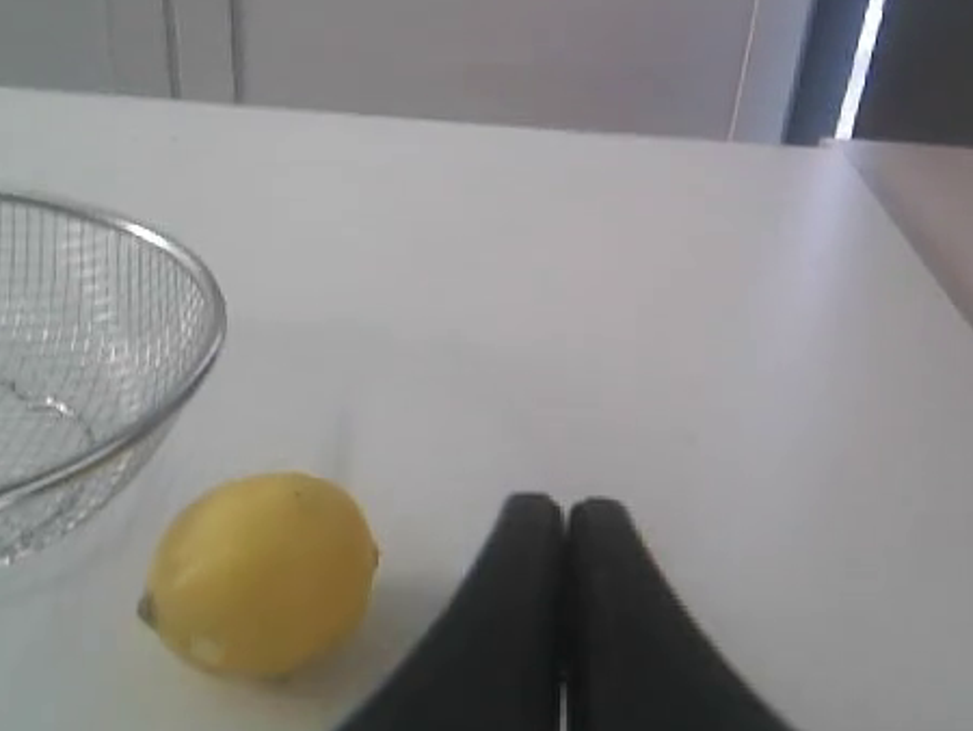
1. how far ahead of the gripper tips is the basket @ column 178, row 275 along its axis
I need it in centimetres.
27.4 centimeters.
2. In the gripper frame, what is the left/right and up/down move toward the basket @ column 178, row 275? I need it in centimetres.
14.1 centimeters left; 5.8 centimeters down.
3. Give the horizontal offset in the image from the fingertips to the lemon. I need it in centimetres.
8.2 centimeters left.
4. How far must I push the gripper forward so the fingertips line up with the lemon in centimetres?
14.5 centimeters.
